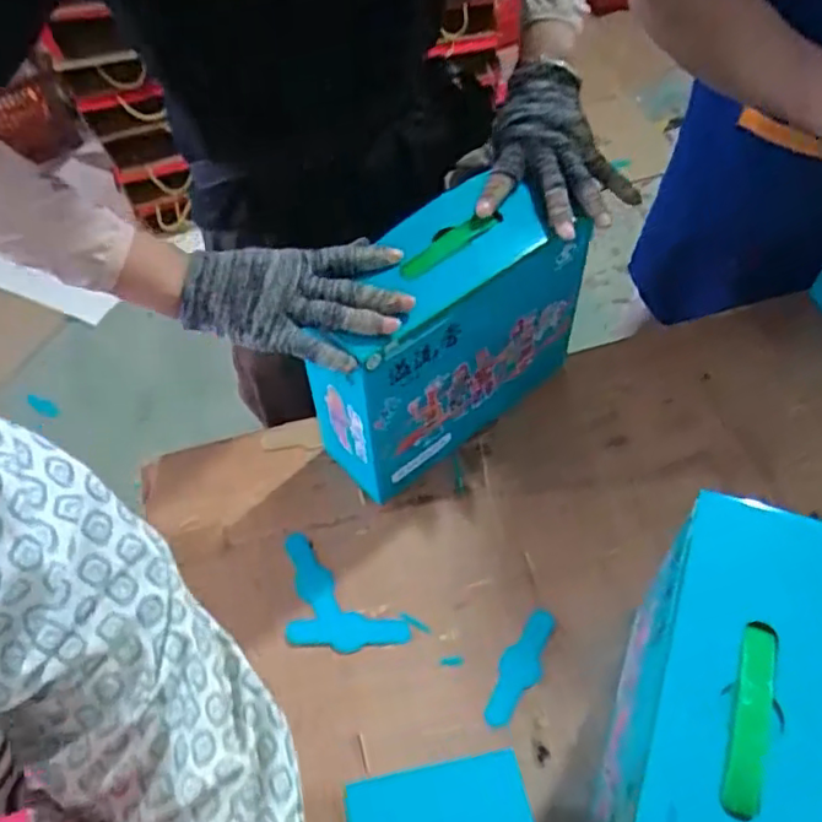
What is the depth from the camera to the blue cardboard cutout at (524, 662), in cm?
64.2
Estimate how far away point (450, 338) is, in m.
0.659
